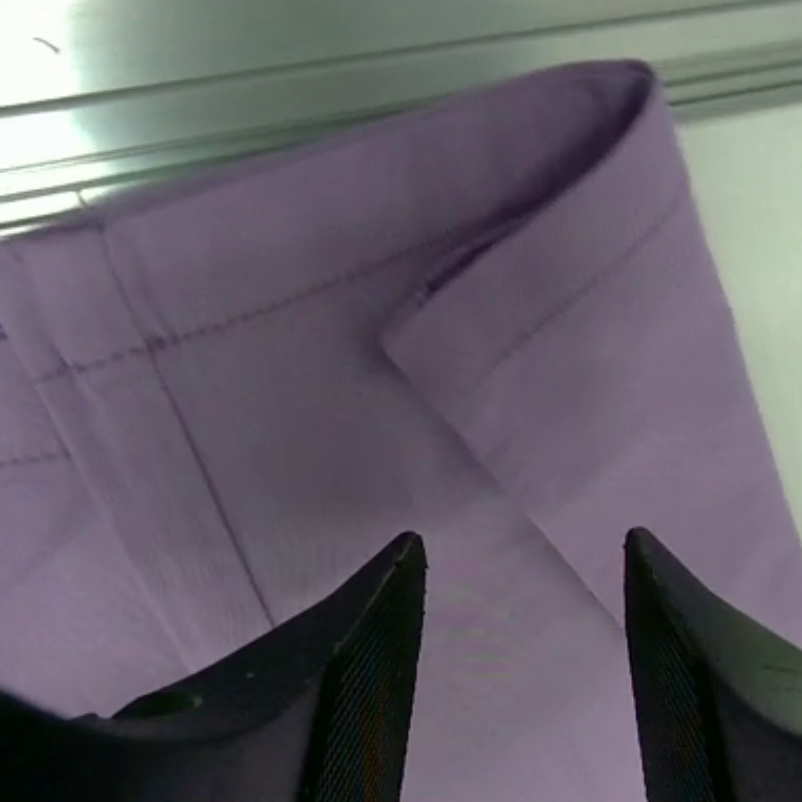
Measured from the fingertips, the fabric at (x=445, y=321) is 4 centimetres away.
